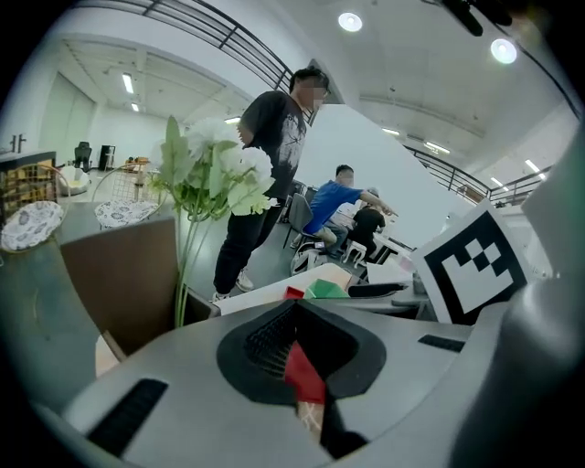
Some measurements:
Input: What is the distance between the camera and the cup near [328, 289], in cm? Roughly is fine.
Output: Its depth is about 21 cm.
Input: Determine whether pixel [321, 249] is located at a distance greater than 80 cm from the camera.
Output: yes
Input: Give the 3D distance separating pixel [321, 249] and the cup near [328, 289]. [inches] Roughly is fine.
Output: Around 46 in.
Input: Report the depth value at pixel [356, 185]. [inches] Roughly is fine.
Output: Looks like 113 in.
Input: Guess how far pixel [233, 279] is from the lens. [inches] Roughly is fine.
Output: Depth: 30 in.
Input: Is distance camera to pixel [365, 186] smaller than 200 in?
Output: yes
